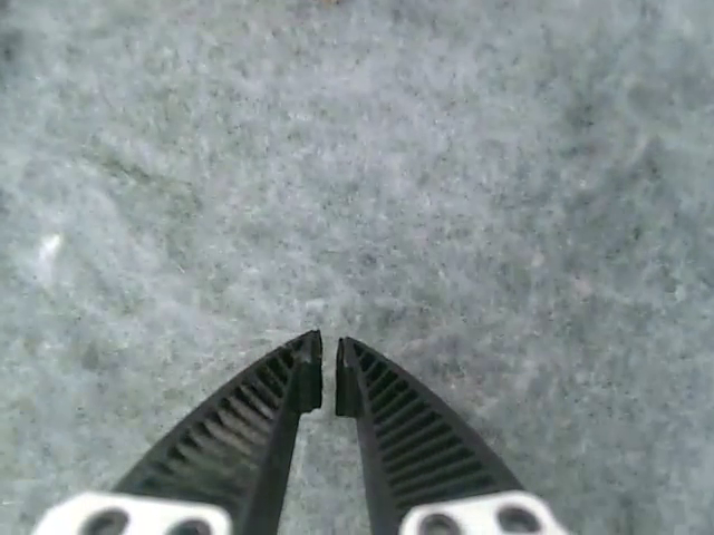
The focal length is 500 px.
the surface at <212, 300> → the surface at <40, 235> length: 50 mm
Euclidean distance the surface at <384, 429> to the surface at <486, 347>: 50 mm
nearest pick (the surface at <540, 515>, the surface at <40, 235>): the surface at <540, 515>
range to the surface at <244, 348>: 136 mm
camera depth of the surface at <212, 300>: 137 mm
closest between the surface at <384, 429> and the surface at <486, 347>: the surface at <384, 429>
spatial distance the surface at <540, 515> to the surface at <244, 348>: 87 mm
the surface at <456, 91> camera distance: 146 mm
